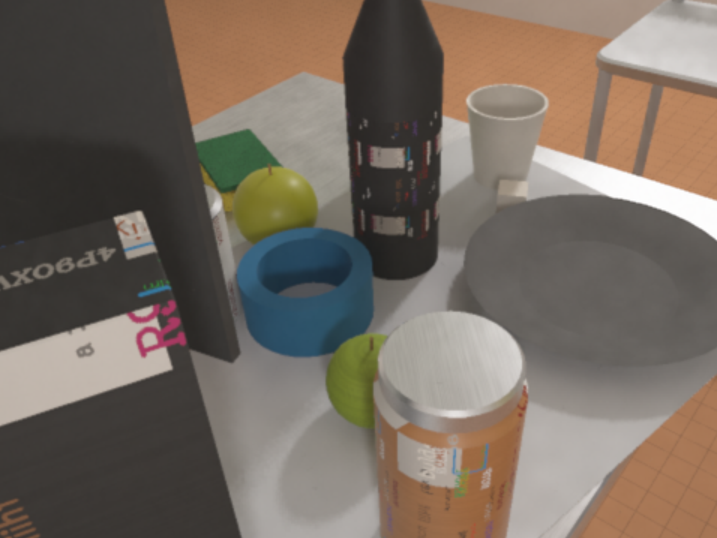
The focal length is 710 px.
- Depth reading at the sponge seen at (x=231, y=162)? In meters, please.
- 0.740 metres.
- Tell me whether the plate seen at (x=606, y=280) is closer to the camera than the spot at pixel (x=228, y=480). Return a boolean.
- False
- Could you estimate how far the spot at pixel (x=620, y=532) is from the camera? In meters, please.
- 1.102 metres.
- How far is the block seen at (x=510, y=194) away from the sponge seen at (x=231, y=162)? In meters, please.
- 0.286 metres.
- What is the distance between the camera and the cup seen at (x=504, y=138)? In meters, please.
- 0.680 metres.
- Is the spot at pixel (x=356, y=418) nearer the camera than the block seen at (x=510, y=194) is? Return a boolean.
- True
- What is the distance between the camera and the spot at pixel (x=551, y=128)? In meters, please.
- 2.152 metres.
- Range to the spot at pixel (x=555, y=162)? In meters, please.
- 0.765 metres.
